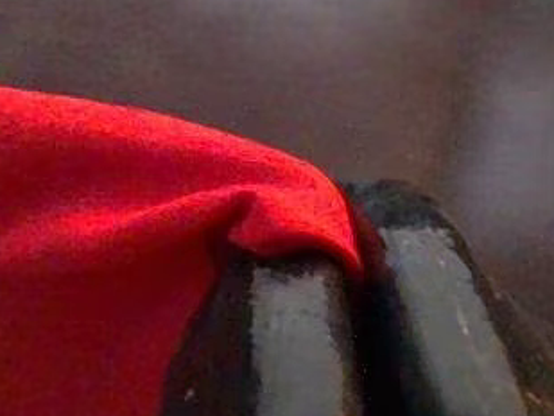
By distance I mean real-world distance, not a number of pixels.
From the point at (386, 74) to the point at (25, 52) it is 9.7 inches.
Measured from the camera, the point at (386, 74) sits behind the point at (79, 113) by 16.1 inches.
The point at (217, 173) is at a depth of 3.0 inches.
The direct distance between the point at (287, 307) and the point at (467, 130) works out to 17.7 inches.
